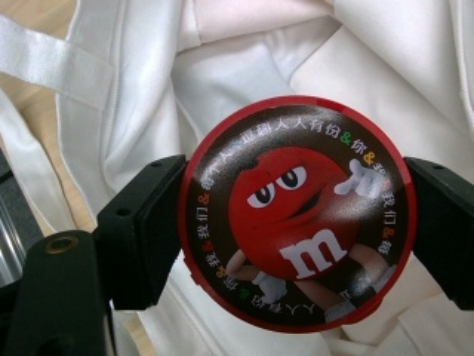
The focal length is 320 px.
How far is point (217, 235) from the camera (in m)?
0.090
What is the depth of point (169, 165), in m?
0.095
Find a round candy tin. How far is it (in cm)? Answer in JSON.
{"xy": [296, 203], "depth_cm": 8.8}
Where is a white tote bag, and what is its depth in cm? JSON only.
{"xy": [461, 70], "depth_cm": 16.4}
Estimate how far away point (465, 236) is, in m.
0.075
